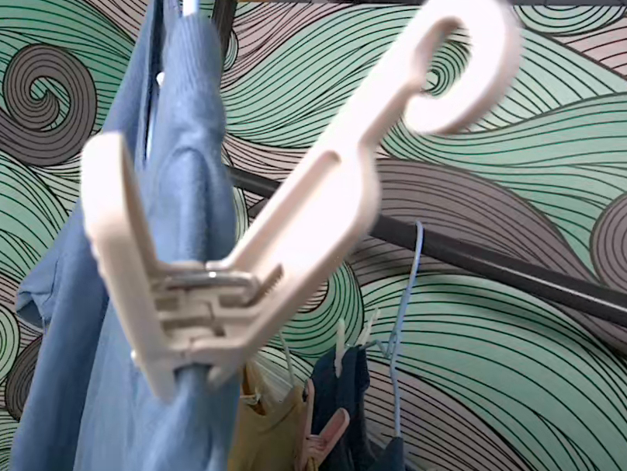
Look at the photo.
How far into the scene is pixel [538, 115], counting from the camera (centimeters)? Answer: 66.4 cm
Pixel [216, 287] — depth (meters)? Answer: 0.078 m
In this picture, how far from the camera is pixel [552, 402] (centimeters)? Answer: 66.4 cm
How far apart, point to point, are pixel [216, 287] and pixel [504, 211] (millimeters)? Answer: 649 mm
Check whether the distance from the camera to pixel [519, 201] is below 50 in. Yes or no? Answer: Yes
